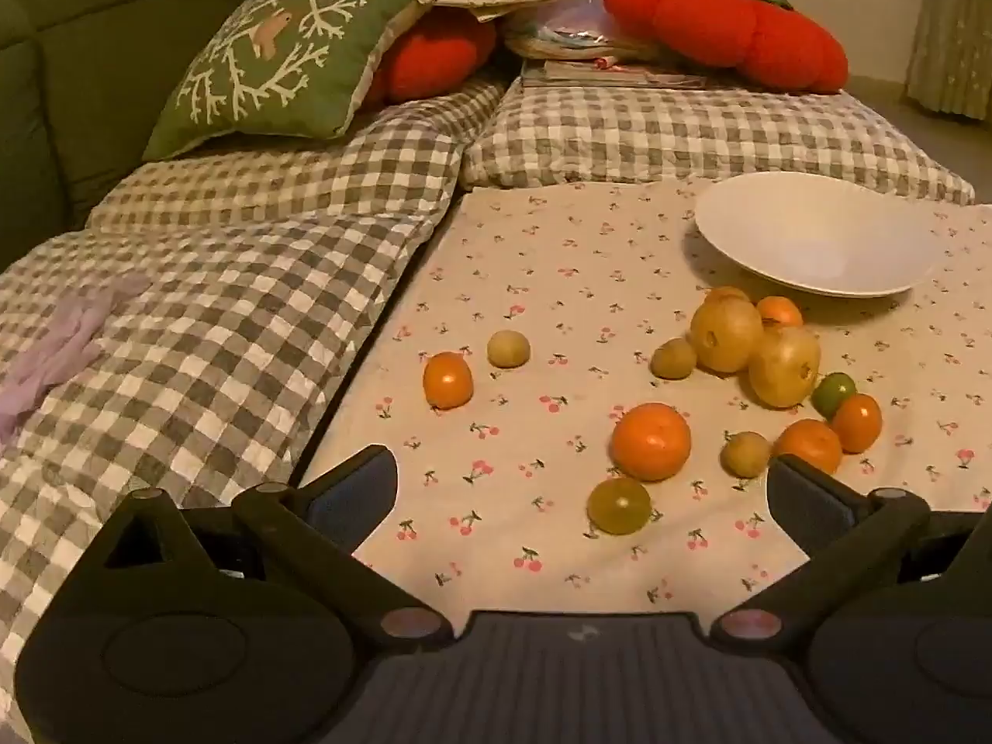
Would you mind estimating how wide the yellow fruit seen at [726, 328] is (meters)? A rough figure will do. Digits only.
0.04
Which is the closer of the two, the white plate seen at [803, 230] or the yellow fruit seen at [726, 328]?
yellow fruit
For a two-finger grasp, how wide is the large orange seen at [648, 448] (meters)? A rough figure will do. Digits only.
0.04
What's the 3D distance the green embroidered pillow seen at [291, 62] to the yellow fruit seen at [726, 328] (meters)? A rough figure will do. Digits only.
0.52
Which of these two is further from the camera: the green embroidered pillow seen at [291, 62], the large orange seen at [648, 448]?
green embroidered pillow
